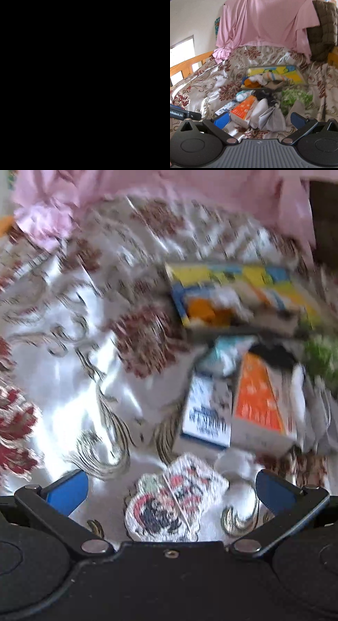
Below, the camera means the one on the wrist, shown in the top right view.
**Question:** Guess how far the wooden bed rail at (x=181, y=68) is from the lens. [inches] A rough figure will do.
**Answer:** Approx. 22in

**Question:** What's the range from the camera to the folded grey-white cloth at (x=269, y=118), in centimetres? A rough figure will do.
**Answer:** Approx. 29cm

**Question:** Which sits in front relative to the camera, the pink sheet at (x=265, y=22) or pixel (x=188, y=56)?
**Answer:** The pink sheet at (x=265, y=22)

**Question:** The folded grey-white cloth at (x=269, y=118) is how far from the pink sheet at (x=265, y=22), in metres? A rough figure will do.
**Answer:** Approx. 1.10m

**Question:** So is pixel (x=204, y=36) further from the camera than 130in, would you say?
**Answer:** No

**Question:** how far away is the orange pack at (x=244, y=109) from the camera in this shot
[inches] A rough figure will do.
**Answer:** Approx. 13in

